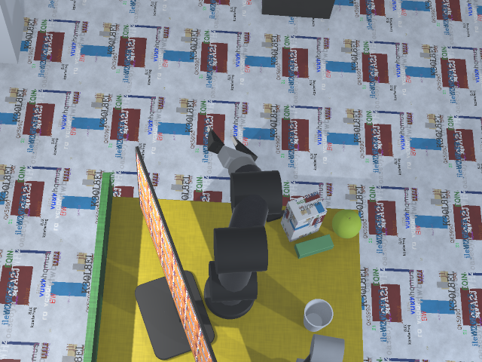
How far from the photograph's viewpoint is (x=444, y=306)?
10.691 ft

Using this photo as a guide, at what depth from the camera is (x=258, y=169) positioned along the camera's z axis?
212.2 centimetres

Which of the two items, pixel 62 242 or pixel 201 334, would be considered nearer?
pixel 201 334

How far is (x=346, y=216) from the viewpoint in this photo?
2.375m

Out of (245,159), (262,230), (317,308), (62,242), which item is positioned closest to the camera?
(262,230)

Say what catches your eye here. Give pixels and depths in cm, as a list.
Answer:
- box (303, 216): 227.5 cm
- cup (317, 314): 232.4 cm

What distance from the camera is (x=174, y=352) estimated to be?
2243 millimetres

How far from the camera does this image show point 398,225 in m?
3.385

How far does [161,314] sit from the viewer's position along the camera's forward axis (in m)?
2.283

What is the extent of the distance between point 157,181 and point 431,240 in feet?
3.707

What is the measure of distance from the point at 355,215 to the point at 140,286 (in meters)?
0.639

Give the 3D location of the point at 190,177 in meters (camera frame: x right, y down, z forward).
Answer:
(-0.206, -0.014, 3.398)

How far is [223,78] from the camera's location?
3.604 metres

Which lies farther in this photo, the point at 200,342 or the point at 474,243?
the point at 474,243

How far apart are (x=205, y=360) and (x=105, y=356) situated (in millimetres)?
458

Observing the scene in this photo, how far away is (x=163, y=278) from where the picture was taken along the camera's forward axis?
2325 mm

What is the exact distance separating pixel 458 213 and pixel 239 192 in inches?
65.31

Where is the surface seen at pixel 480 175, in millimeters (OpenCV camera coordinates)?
(1003, -24, 3509)
